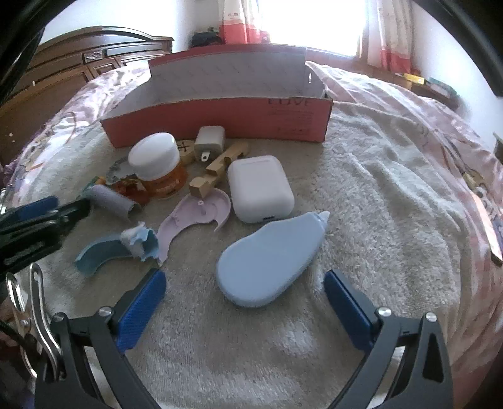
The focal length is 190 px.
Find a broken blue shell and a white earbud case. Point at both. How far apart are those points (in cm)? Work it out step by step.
Broken blue shell: at (116, 249), depth: about 11.5 cm
White earbud case: at (259, 188), depth: about 12.8 cm
Difference in the image plane: about 11.1 cm
Depth difference = 12.8 - 11.5 = 1.3 cm
Total distance = sqrt(difference in the image plane^2 + depth difference^2) = sqrt(11.1^2 + 1.3^2) = 11.2 cm
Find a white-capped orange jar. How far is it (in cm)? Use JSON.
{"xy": [157, 166], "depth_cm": 12.7}
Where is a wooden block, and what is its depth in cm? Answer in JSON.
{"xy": [217, 171], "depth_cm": 14.6}
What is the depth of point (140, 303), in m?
0.076
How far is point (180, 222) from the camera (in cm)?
13.6
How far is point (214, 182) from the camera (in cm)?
14.6
